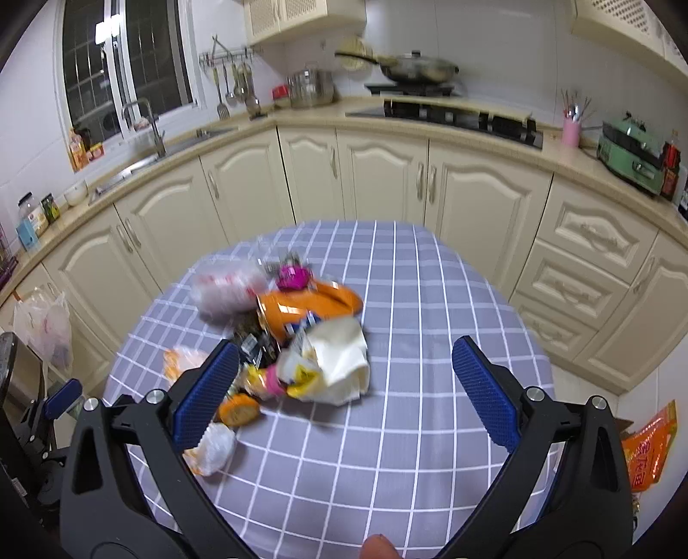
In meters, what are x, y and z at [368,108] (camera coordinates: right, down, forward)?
(0.105, -0.722, 1.064)

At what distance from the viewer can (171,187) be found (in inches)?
35.71

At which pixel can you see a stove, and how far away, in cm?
(452, 114), 73.7 cm

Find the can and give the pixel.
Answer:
(301, 310)

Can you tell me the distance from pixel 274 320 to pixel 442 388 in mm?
173

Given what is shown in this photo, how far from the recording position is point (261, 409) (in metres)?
0.23

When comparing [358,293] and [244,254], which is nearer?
[358,293]

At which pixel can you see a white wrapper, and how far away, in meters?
(340, 361), 0.216 meters

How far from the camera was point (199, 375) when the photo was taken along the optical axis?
79 millimetres

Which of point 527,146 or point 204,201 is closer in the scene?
point 527,146

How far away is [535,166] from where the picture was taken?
55.5cm

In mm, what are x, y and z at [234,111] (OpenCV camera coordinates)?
(-748, -1040, 1457)

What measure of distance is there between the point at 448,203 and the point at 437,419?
2.514 feet

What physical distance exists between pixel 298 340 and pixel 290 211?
135.6 centimetres

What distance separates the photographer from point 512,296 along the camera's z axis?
2.740ft

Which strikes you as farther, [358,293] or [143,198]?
[143,198]

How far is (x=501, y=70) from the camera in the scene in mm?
795

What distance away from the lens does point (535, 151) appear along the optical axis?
55.8 cm

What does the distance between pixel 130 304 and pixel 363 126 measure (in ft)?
4.11

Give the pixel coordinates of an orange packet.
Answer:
(649, 443)

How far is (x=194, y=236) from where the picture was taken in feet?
3.55
